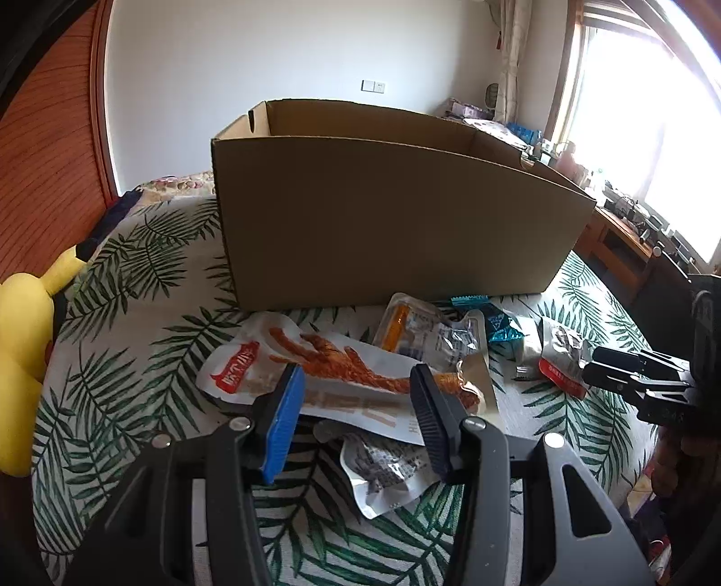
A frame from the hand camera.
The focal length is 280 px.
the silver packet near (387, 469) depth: 10.9 cm
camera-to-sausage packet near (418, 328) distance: 18.2 cm
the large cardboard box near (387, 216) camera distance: 15.1 cm
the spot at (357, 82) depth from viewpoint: 147.2 cm
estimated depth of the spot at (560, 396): 16.8 cm
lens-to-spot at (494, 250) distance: 19.0 cm
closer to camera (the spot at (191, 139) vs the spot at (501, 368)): the spot at (501, 368)
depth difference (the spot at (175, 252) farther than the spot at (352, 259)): 5.4 cm
